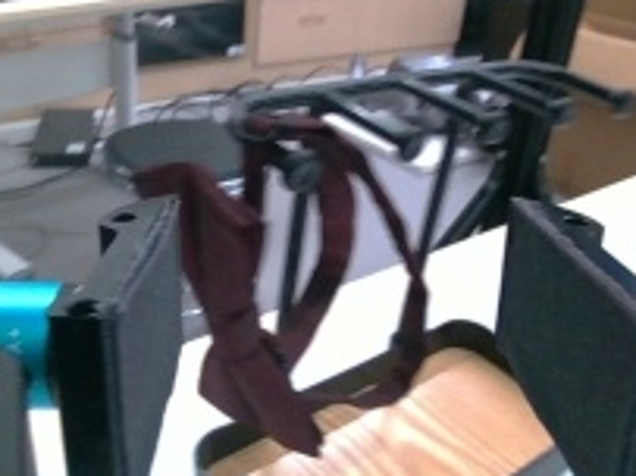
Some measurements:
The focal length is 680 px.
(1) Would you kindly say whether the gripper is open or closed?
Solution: The gripper is open, with a wide gap between its jaws.
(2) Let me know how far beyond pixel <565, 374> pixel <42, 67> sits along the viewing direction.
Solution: 65.8 in
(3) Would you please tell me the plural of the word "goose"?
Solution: Geese.
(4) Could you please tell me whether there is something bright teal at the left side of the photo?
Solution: Yes, there is.
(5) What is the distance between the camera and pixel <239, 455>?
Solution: 13.0 in
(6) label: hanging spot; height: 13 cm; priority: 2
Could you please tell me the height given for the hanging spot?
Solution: The height given for the hanging spot is 13 cm.
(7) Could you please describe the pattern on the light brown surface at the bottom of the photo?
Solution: It has a streaky wood-grain pattern.
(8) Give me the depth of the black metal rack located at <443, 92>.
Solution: 10.9 in
